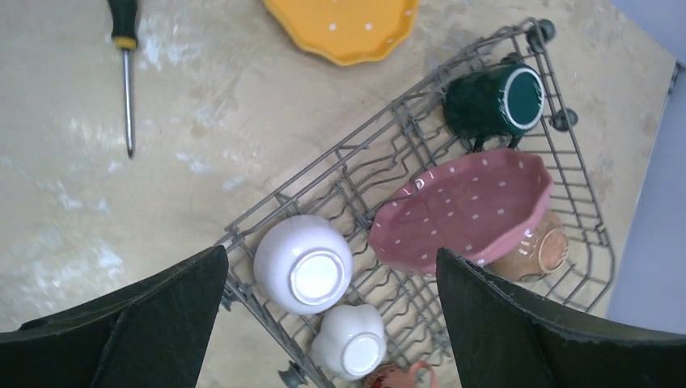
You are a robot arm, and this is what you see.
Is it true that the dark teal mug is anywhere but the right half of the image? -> No.
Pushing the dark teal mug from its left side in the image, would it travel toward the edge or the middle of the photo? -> The edge.
